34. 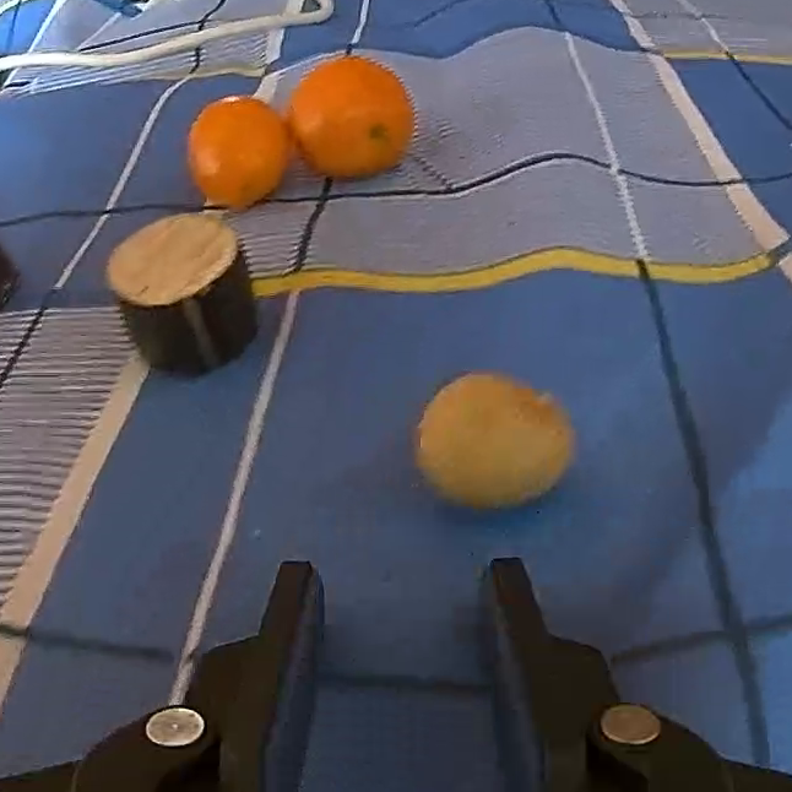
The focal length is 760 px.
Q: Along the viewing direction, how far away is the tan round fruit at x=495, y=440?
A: around 13.0 centimeters
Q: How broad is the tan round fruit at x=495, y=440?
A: around 2.9 centimeters
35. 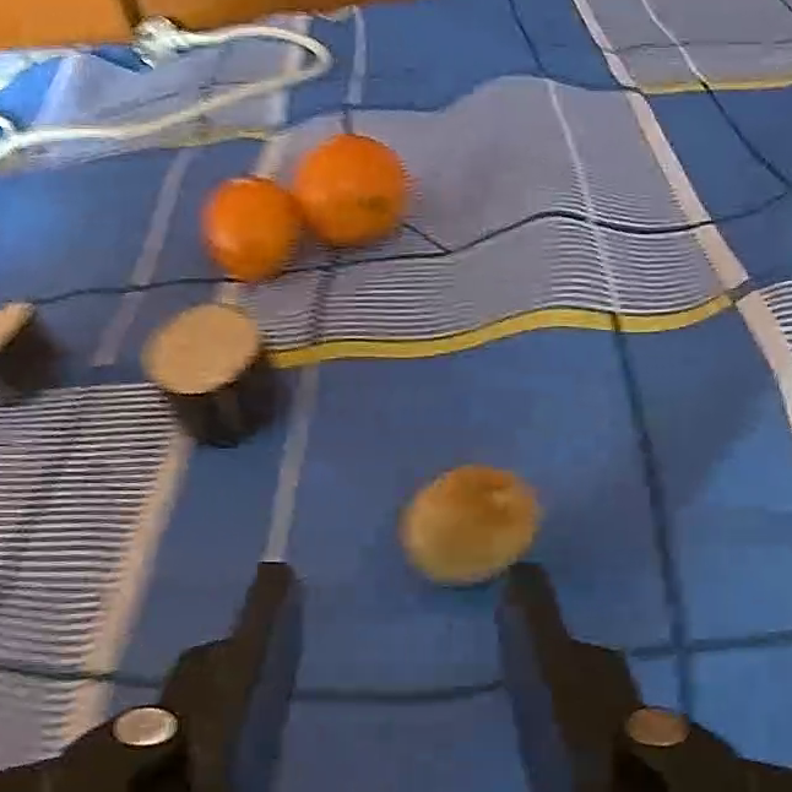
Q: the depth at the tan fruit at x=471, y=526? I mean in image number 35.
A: around 15.7 centimeters
